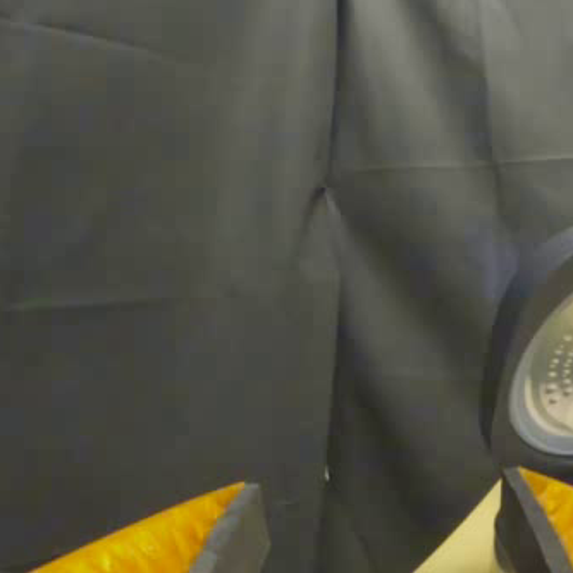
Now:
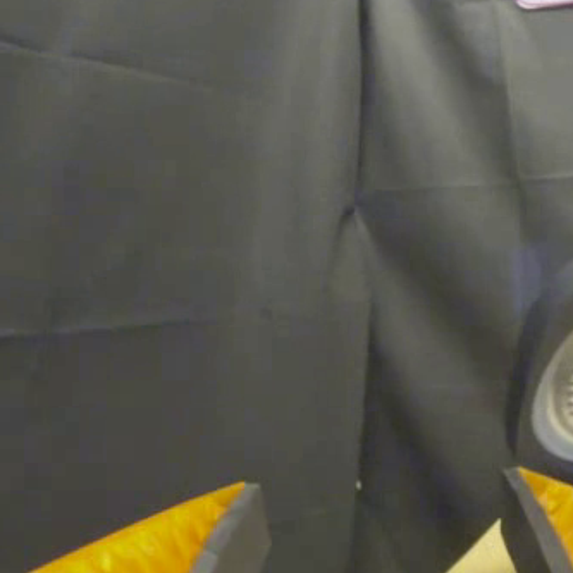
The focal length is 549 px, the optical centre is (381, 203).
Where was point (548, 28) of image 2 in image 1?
[529, 10]
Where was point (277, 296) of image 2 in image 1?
[244, 277]
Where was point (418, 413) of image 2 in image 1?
[388, 401]
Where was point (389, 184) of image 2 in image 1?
[362, 165]
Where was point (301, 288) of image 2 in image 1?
[269, 269]
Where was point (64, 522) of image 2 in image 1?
[29, 510]
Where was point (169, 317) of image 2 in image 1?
[131, 296]
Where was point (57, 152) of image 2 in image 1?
[20, 122]
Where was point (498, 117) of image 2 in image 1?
[475, 99]
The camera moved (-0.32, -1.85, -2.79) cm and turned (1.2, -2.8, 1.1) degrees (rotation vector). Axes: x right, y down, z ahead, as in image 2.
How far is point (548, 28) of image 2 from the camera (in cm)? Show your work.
In image 1: (529, 10)
Lens distortion: too large to triangulate
Depth: about 102.3 cm
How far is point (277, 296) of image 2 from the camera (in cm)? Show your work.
In image 1: (244, 277)
Lens distortion: too large to triangulate
Depth: about 91.2 cm
